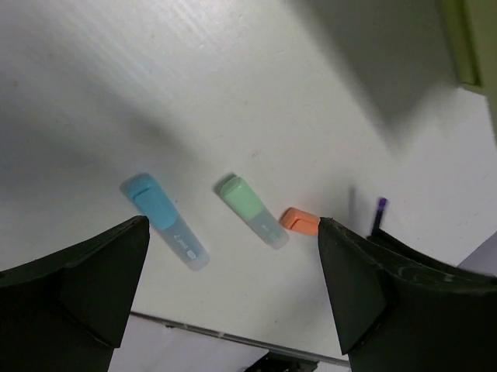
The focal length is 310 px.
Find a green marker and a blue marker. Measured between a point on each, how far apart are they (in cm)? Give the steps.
Green marker: pixel (237, 194), depth ≈ 26.0 cm
Blue marker: pixel (142, 189), depth ≈ 22.6 cm
Gap across the image ≈ 7.0 cm
Depth gap = 26.0 − 22.6 = 3.4 cm
Total distance = √(gap across the image² + depth gap²) = √(7.0² + 3.4²) = 7.8 cm
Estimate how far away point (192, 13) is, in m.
0.186
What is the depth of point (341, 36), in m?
0.237
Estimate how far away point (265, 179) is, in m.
0.287
